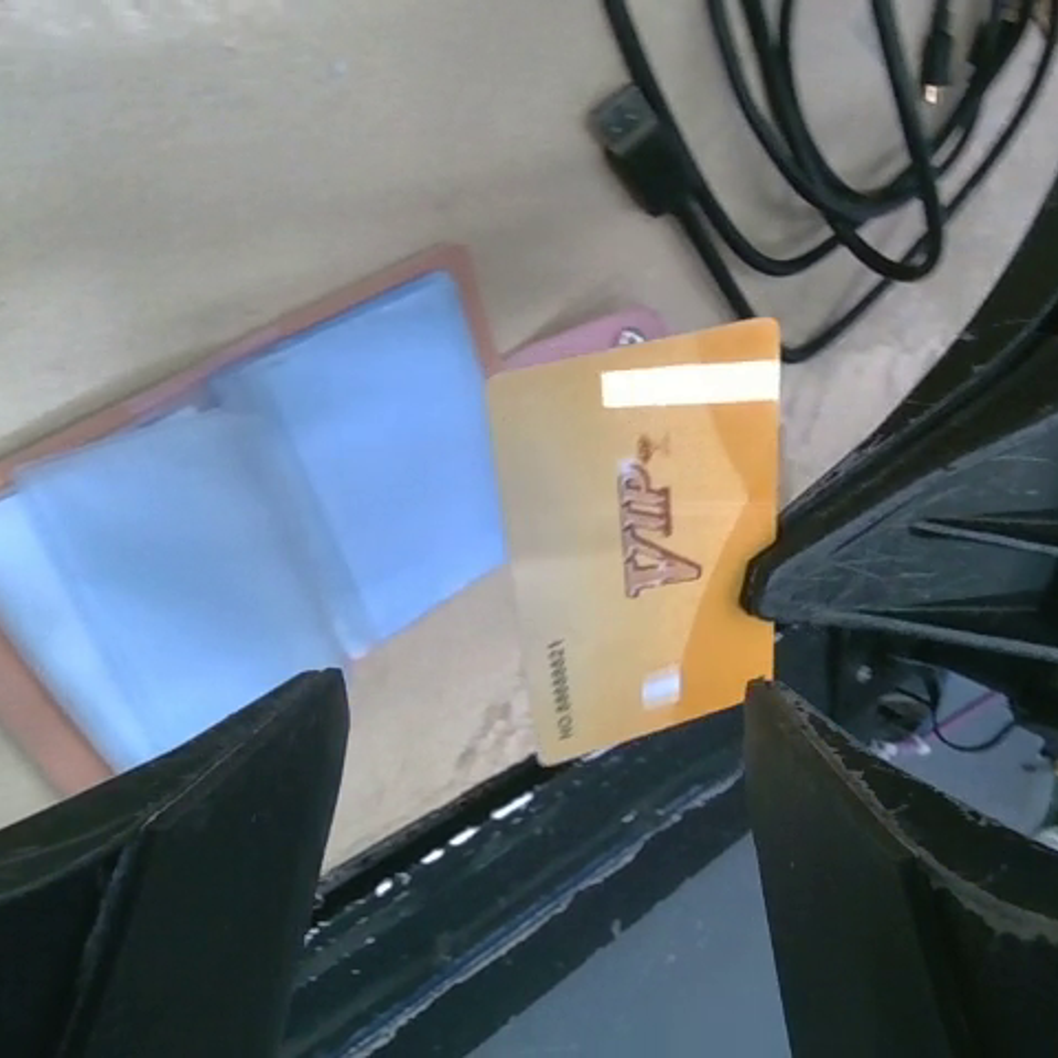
Not the length, the width: how wide is the yellow-orange card marked VIP? A rough figure will do.
Answer: 2 in
What's the z-distance of the yellow-orange card marked VIP from the camera? A rough figure will do.
Answer: 6 in
